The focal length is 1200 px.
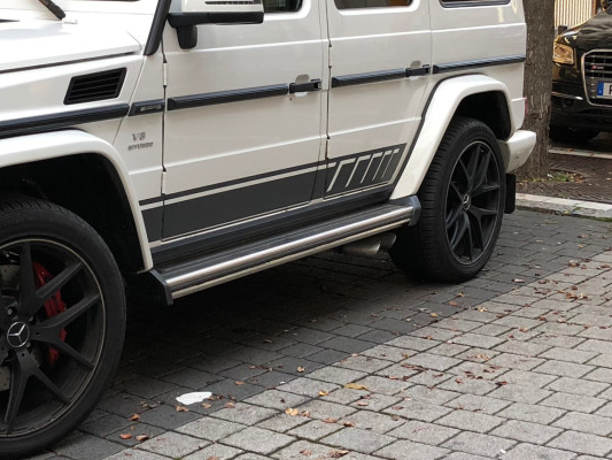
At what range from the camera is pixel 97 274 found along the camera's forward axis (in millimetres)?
4156

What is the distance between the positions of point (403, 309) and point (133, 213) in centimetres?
215

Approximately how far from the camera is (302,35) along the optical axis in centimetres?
515

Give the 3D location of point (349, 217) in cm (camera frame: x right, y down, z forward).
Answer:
(20, -6, 565)

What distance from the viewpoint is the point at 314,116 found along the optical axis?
17.4 feet

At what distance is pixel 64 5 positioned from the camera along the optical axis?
14.8ft

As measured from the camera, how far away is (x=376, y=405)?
4751mm

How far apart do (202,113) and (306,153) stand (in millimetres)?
772

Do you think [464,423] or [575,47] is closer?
[464,423]

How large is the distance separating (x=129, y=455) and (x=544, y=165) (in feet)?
21.0

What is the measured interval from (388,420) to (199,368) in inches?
36.4

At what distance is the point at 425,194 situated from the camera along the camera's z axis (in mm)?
6182

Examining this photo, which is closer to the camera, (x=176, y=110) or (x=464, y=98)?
(x=176, y=110)

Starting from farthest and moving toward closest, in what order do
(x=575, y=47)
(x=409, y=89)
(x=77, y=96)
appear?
1. (x=575, y=47)
2. (x=409, y=89)
3. (x=77, y=96)

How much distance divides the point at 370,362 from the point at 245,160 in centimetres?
105

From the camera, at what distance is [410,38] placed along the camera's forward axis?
5898 mm

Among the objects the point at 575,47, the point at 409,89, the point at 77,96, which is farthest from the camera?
the point at 575,47

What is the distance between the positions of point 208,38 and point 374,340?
173 cm

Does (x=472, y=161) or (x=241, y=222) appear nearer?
(x=241, y=222)

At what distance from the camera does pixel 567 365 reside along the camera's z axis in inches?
211

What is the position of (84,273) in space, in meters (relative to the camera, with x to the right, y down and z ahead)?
(-0.77, 0.15, 4.15)

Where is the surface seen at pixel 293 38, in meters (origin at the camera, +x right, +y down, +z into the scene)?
(-0.05, -0.81, 5.10)

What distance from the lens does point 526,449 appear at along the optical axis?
14.3ft
